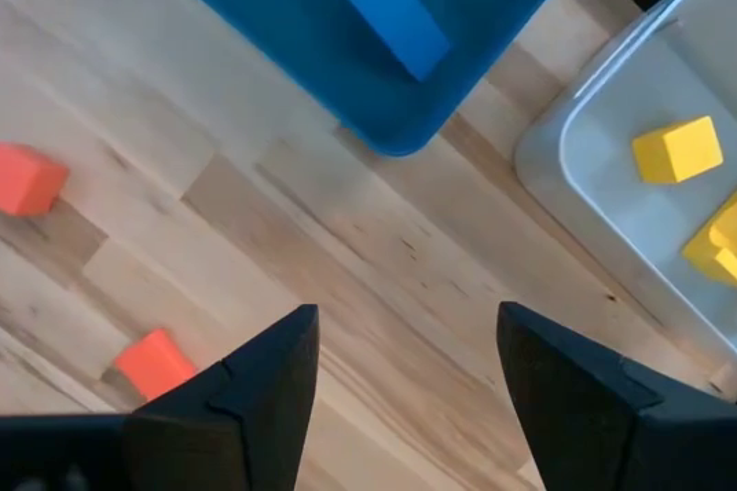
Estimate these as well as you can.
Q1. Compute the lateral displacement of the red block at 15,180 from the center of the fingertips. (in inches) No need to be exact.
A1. About 8 inches left, I think.

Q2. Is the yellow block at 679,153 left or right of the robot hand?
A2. Right.

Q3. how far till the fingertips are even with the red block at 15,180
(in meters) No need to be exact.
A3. 0.14 meters or so.

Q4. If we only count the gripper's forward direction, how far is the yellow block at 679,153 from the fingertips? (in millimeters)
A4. Roughly 160 millimeters ahead of the tips.

